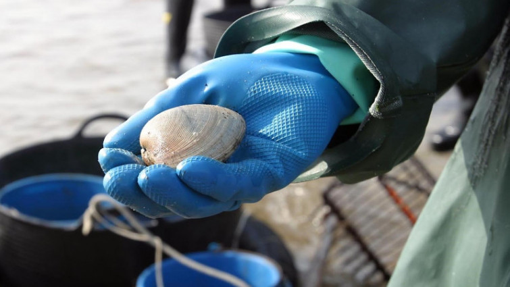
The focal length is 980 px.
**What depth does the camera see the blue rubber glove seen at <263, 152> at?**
65.6cm.

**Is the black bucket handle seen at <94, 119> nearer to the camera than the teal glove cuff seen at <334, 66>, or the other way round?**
That would be the teal glove cuff.

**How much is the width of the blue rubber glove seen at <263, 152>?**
Just about 9.9cm.

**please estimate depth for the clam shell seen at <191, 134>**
Roughly 70.0cm.

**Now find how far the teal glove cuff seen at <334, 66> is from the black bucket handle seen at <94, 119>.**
It's about 97.2cm.

